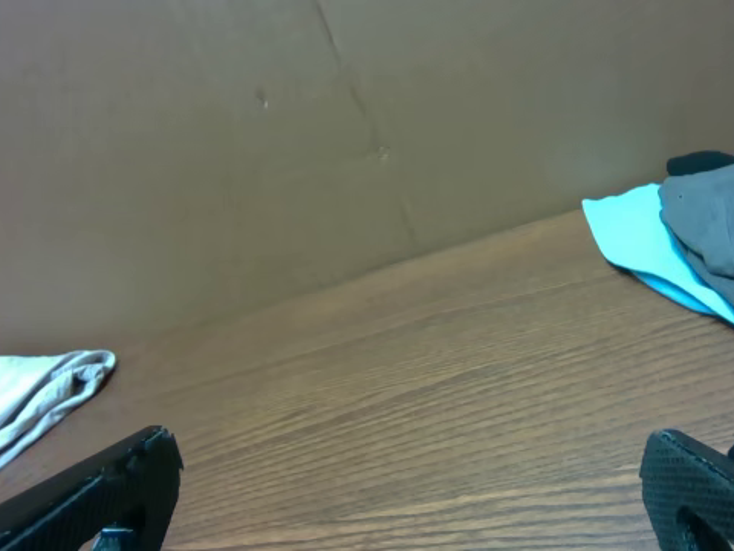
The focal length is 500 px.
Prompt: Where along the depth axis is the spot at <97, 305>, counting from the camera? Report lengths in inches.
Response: Around 29.8 in.

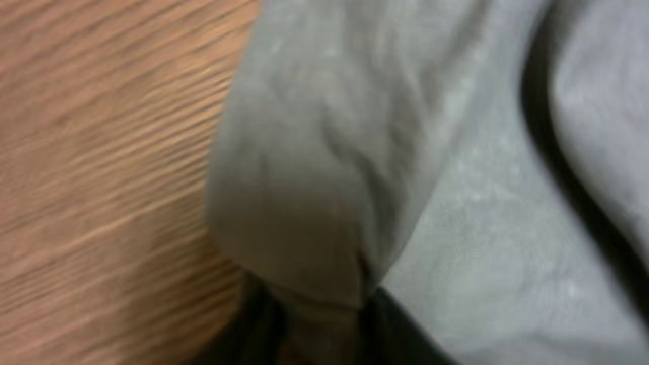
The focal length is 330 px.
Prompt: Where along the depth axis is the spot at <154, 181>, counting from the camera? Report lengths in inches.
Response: Around 4.2 in.

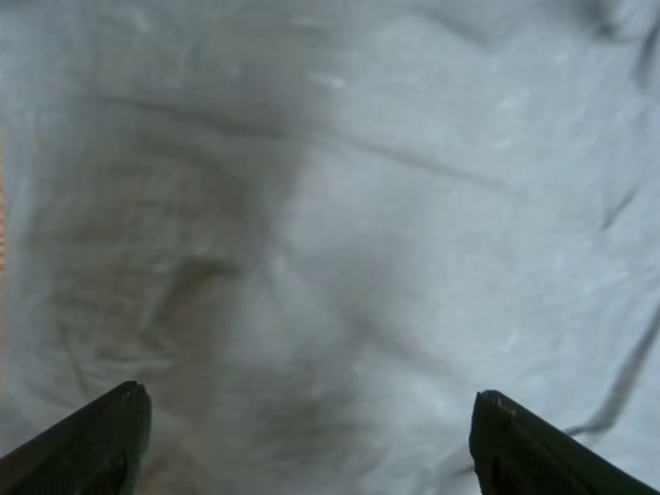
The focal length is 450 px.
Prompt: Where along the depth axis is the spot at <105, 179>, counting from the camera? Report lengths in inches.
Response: Around 6.5 in.

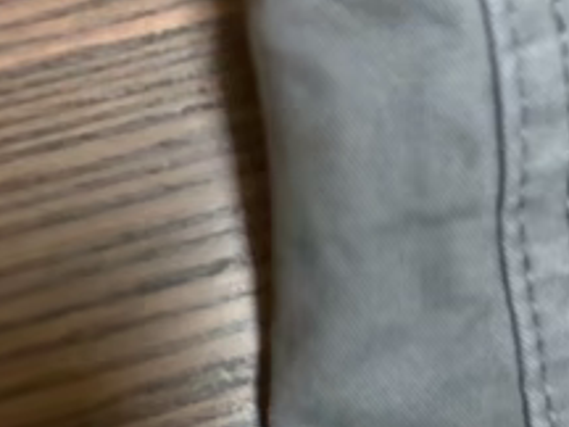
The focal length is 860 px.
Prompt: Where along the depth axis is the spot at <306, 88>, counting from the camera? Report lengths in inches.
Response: Around 3.7 in.

